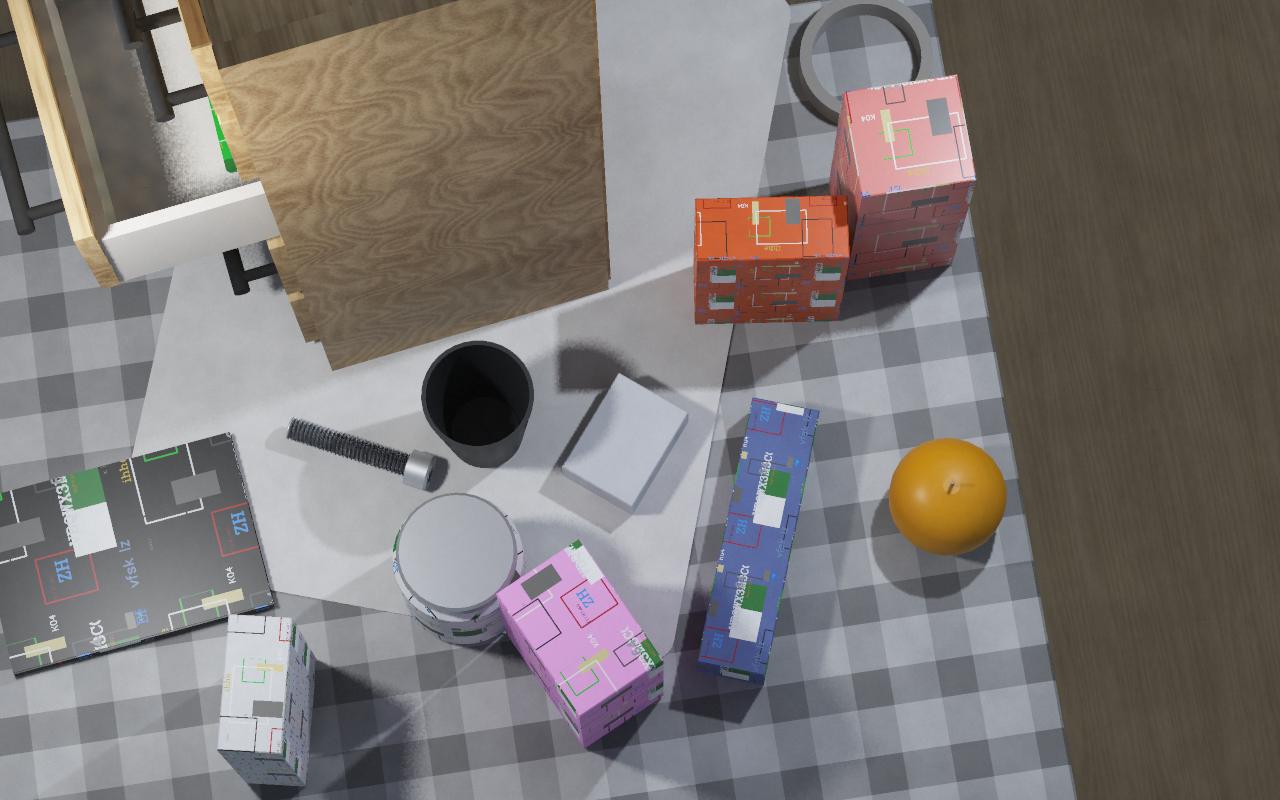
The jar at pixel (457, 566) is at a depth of two hundred thirty-three centimetres.
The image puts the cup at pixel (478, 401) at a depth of two hundred forty-seven centimetres.
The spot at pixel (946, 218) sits two hundred thirty-eight centimetres from the camera.
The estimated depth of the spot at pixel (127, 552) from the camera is two hundred forty-four centimetres.
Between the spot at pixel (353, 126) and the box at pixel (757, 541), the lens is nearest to the spot at pixel (353, 126).
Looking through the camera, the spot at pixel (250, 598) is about two hundred forty-four centimetres away.
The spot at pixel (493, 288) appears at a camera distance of two hundred forty centimetres.
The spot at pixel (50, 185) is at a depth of two hundred fifty-two centimetres.
